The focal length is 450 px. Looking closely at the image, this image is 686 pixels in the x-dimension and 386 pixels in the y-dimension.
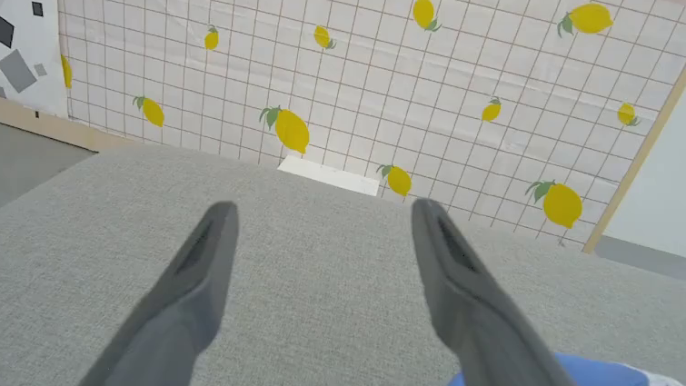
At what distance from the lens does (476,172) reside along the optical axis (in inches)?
37.04

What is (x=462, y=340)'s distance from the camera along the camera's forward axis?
0.262 ft

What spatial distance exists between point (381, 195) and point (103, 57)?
2.306 ft

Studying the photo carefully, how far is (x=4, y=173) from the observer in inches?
36.72

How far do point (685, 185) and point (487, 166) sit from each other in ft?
1.692

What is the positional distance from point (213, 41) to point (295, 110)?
0.222m

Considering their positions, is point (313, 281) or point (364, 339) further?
point (313, 281)

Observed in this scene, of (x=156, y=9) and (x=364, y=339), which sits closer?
(x=364, y=339)

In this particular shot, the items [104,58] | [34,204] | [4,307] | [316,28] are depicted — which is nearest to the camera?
[4,307]

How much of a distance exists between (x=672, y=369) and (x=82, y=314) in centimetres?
39.7

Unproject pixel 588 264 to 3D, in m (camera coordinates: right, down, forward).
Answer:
(0.234, 0.068, 0.441)

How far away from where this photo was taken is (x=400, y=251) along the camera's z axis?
1.237 ft

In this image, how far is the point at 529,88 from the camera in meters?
0.852

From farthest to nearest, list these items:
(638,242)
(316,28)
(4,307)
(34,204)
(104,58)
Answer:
(638,242) → (104,58) → (316,28) → (34,204) → (4,307)

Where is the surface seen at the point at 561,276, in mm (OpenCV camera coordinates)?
(191, 72, 401)

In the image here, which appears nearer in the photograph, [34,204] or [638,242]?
[34,204]

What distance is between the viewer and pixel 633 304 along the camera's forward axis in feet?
1.271

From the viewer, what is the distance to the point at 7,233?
309mm

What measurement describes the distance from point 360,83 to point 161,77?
44.5 centimetres

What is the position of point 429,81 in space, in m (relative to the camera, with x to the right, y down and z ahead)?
(0.167, -0.220, 0.873)

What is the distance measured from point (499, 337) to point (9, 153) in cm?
125.0

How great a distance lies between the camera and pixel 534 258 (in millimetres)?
423

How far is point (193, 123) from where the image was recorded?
39.18 inches
